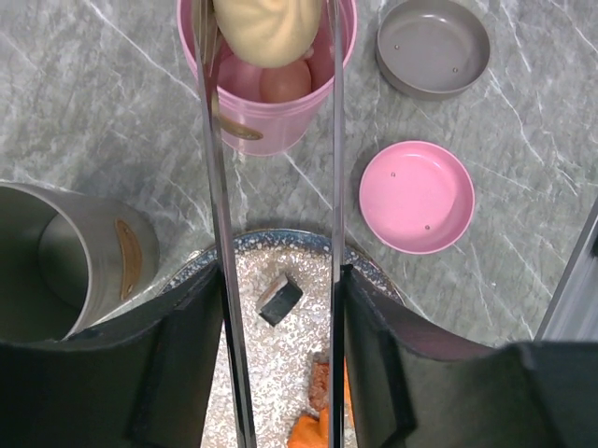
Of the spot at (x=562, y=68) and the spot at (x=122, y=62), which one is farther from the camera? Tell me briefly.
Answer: I think the spot at (x=562, y=68).
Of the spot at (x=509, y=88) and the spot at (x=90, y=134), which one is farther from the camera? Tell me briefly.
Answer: I think the spot at (x=509, y=88).
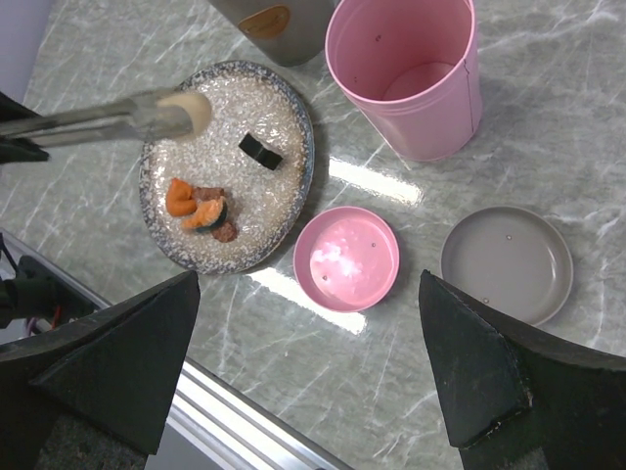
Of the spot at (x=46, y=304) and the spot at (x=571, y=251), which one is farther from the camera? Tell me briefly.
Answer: I think the spot at (x=46, y=304).
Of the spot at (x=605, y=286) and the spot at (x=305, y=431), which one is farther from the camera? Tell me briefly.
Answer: I think the spot at (x=305, y=431).
